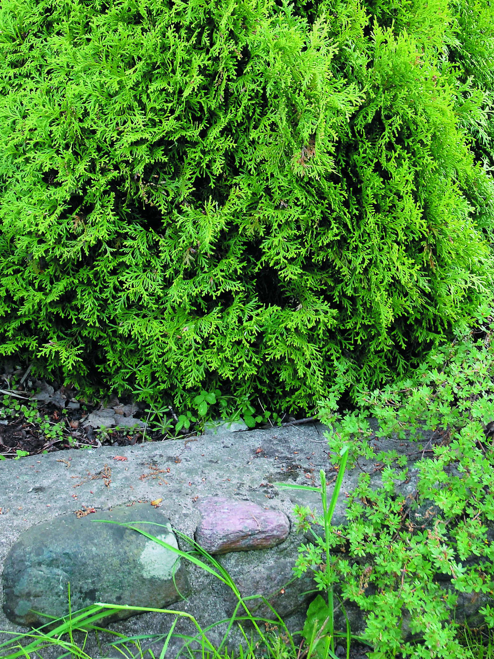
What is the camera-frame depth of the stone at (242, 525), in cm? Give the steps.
Opposite edges: (197, 525), (288, 534)
Real span across the line of sight ≈ 15.1 cm
Span in the image = √((288 − 197)² + (534 − 525)²) = 91 px
Focal length ≈ 1450 px
Depth = focal length × real span / span in the image = 1450 × 15.1 / 91 = 240.6 cm
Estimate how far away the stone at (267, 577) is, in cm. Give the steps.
Opposite edges: (225, 569), (301, 543)
Real span across the line of sight ≈ 13.1 cm
Span in the image = √((301 − 225)² + (569 − 543)²) = 80 px
Depth = focal length × real span / span in the image = 1450 × 13.1 / 80 = 237.4 cm
